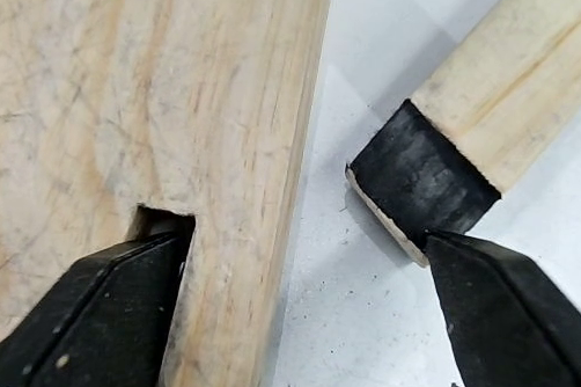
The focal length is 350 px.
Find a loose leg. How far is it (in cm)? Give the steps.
Pixel: (519, 93)
Opposite edges: (477, 27), (572, 117)
Size in pixels = √((572 - 477)² + (117 - 27)²) = 131 px
Real size ≈ 3.5 cm
Distance from the camera = focal length × real size / size in pixels = 350 × 3.5 / 131 = 9.4 cm
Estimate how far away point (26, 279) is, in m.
0.091
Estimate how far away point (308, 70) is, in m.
0.103
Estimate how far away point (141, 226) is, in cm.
9.4
